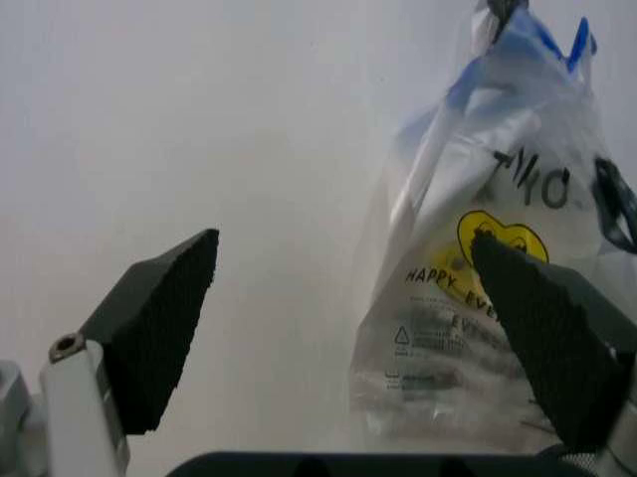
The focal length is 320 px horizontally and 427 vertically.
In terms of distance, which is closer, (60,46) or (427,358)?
(60,46)

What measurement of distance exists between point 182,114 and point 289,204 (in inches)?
5.90

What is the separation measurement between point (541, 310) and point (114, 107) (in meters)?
0.434

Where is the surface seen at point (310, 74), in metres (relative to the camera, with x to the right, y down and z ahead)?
(-0.009, -0.152, 0.392)

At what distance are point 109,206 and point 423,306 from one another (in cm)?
41.0

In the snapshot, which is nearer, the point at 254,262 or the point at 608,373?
the point at 608,373

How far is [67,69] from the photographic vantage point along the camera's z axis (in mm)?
365

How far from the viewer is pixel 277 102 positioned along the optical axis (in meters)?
0.393

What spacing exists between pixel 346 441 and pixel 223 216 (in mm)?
297

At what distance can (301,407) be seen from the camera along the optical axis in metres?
0.453

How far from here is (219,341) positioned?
427 mm

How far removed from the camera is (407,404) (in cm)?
44.6

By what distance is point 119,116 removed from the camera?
377 mm

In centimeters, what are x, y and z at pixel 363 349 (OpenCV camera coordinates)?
(6.1, 10.7, 42.6)

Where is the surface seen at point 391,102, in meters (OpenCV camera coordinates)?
(0.094, -0.130, 0.406)

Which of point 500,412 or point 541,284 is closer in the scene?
point 541,284

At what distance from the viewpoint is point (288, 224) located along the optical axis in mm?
415

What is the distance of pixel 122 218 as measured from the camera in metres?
0.393

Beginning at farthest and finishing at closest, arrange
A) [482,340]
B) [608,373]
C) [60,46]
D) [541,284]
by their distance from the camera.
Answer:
[482,340]
[60,46]
[541,284]
[608,373]

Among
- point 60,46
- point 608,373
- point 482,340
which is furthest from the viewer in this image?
point 482,340

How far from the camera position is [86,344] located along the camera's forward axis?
72mm

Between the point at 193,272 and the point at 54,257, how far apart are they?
1.319 feet
